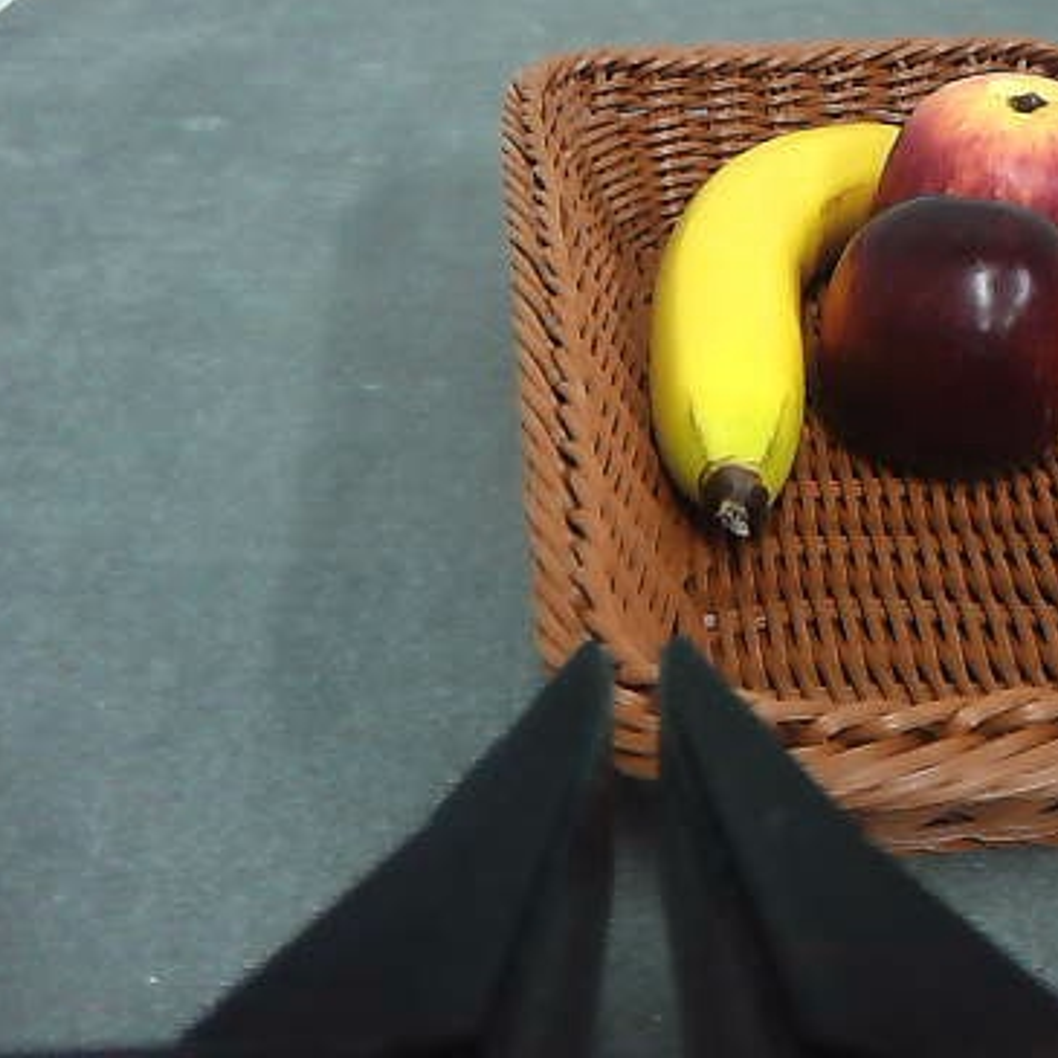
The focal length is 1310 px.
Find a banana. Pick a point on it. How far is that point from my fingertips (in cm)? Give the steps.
Where the fingertips would meet: pixel (646, 680), depth ≈ 12.3 cm
Banana: pixel (778, 210), depth ≈ 35.7 cm
Ahead = object depth - fingertip depth = 35.7 - 12.3 = 23.4 cm
Right of the fingertips ≈ 3.8 cm
Down from the fingertips ≈ -7.1 cm
Distance = √(ahead² + right² + down²) = √(23.4² + 3.8² + (-7.1)²) = 24.7 cm
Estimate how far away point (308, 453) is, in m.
0.35
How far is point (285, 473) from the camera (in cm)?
33.9
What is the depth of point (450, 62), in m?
0.59
